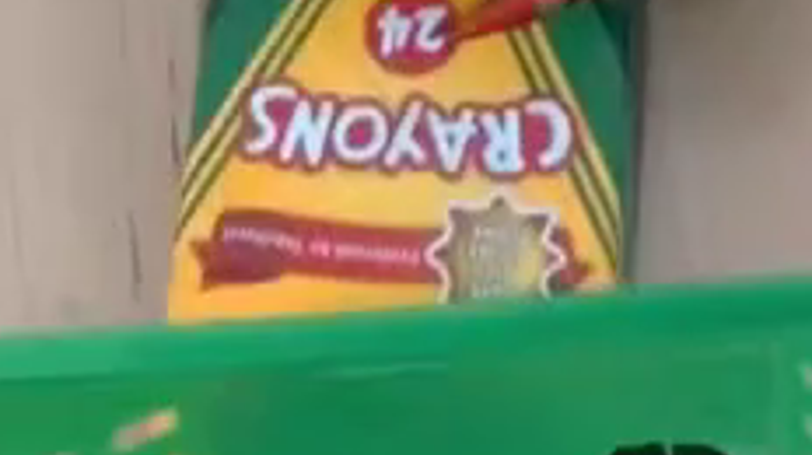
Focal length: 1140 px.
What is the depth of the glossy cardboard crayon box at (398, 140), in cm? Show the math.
Real size ≈ 7.4 cm
Endpoints: (191, 135), (635, 146)
Apparent size = √((635 - 191)² + (146 - 135)²) = 444 px
Depth = focal length × real size / apparent size = 1140 × 7.4 / 444 = 19.0 cm
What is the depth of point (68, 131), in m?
0.221
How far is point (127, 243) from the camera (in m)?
0.216
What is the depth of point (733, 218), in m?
0.209
